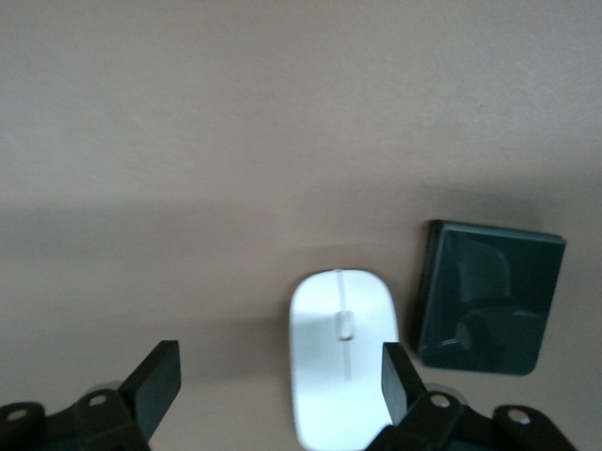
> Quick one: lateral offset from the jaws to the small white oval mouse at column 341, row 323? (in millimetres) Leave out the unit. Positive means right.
30
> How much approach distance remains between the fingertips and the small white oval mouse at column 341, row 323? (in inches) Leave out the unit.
1.0
